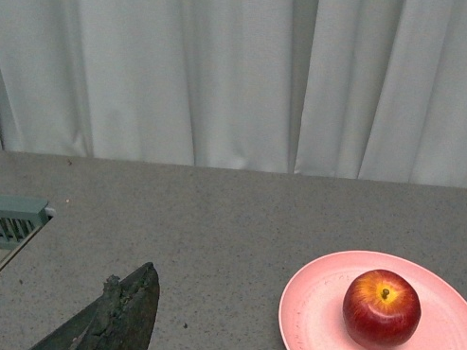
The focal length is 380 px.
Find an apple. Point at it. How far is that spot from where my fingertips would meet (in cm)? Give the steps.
Where the fingertips would meet: pixel (316, 276), depth: about 10.2 cm
Apple: pixel (380, 308), depth: about 37.5 cm
Ahead = object depth - fingertip depth = 37.5 - 10.2 = 27.3 cm
Right of the fingertips: about 9.1 cm
Down from the fingertips: about 8.2 cm
Straight-line distance = sqrt(ahead^2 + right^2 + down^2) = sqrt(27.3^2 + 9.1^2 + 8.2^2) = 29.9 cm
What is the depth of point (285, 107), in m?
0.684
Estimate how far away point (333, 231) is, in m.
0.599
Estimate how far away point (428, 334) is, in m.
0.430
